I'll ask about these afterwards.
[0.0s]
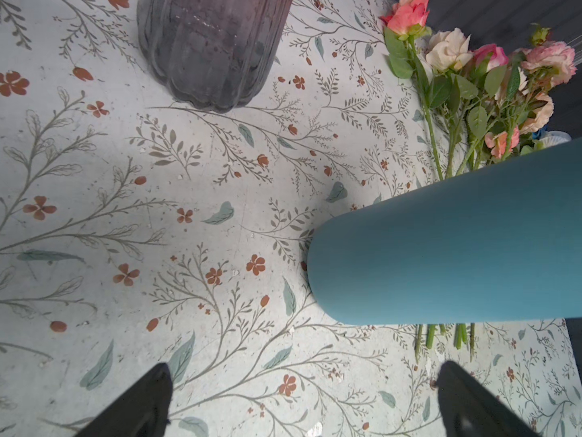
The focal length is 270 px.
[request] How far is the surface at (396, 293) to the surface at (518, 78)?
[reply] 48.2 centimeters
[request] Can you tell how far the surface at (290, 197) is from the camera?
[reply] 26.5 centimeters
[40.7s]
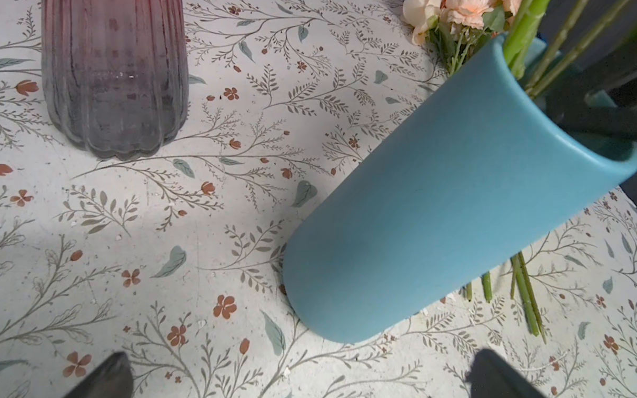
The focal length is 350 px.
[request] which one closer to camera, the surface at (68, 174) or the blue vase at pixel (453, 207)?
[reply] the blue vase at pixel (453, 207)
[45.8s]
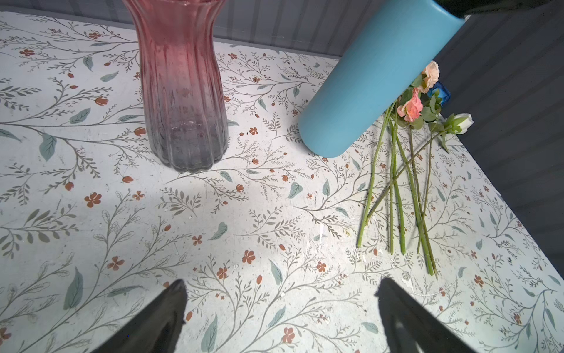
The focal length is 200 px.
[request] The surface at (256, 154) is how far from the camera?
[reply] 33.3 centimeters
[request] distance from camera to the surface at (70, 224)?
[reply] 21.7 centimeters
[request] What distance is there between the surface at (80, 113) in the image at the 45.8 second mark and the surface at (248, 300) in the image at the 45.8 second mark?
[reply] 32.9 centimeters
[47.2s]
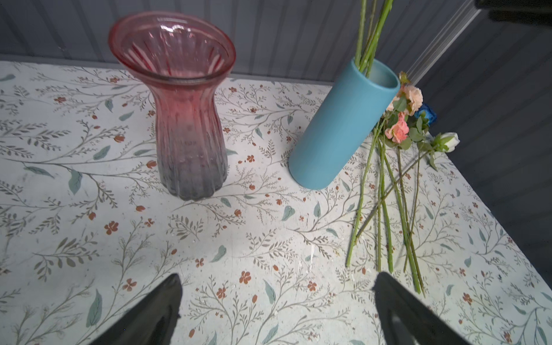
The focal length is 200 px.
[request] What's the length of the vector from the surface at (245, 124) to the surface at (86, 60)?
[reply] 36.6 centimeters
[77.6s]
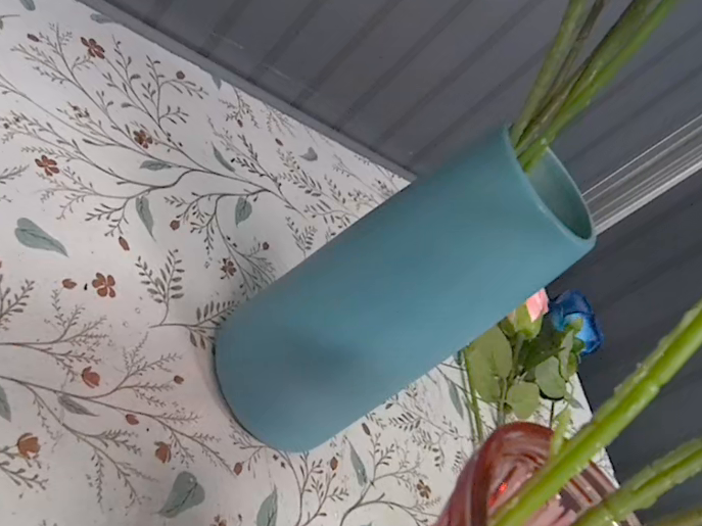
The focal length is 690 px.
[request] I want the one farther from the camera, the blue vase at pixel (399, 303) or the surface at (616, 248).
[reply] the surface at (616, 248)
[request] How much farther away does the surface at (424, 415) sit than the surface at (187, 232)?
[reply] 9.7 centimeters
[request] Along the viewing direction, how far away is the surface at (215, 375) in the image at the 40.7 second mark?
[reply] 24.1 centimeters
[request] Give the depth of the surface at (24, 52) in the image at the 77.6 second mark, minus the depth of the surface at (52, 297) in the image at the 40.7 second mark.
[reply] 22.5 centimeters
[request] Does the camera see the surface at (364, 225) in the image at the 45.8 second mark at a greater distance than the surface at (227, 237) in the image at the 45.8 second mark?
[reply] yes
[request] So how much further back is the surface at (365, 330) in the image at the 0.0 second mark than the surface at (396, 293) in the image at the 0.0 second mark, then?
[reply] 10.0 centimeters
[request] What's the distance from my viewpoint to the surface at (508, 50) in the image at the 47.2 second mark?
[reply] 48.4 centimeters
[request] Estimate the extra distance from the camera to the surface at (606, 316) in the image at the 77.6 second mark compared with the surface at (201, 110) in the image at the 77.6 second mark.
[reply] 32.0 centimeters
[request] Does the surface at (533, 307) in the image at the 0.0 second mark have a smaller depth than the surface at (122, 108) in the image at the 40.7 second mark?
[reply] yes
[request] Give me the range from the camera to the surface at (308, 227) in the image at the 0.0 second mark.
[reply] 26.6 centimeters
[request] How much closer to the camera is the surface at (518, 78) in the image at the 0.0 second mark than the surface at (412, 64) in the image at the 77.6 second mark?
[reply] 26.2 centimeters
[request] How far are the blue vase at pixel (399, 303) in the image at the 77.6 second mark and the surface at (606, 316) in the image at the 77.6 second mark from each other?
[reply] 59.2 centimeters
